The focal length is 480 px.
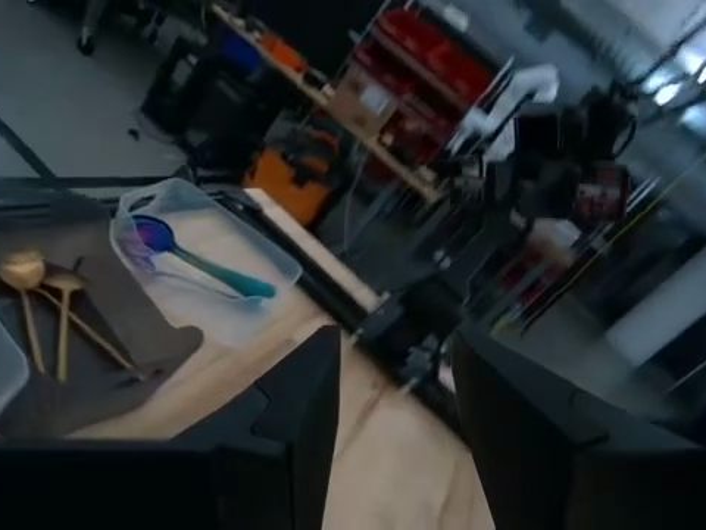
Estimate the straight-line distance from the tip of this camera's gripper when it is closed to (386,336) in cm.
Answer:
62.3

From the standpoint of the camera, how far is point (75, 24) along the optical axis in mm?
3321

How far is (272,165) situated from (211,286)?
7.258ft

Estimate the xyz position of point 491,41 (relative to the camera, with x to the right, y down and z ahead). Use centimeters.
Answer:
(122.1, -195.7, 415.6)

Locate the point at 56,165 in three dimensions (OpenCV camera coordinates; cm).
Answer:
(-126.8, -42.5, 203.9)

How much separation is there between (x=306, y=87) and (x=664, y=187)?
3.231m

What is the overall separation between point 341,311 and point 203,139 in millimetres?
2444

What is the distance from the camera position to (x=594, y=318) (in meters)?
4.577

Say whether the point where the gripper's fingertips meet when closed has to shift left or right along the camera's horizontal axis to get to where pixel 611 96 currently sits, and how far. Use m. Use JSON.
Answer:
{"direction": "right", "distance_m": 0.264}

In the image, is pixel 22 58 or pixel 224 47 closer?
pixel 22 58

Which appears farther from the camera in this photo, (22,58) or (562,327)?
(562,327)

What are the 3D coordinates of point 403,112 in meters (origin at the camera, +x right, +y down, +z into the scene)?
(0.305, -0.913, 2.857)

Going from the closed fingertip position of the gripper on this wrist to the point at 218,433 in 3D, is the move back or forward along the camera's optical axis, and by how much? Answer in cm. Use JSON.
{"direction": "back", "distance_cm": 4.9}

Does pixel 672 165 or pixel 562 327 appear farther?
pixel 562 327

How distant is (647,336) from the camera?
14.467 ft

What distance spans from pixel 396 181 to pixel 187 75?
1.422m

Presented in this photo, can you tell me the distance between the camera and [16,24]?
9.130 ft

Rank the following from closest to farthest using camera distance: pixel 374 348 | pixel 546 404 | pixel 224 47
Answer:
pixel 546 404, pixel 374 348, pixel 224 47

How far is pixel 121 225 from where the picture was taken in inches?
19.16

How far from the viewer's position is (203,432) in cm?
6.1

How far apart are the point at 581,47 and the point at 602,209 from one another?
168.09 inches

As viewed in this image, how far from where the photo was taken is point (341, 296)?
78.1 centimetres

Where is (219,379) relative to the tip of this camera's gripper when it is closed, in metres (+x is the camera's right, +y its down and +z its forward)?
(-0.151, 0.100, 0.390)

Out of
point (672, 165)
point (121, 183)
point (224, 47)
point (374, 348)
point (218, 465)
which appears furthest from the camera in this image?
point (672, 165)

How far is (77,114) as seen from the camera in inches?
97.20

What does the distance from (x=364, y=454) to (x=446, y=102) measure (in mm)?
3746

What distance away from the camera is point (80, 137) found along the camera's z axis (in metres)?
2.324
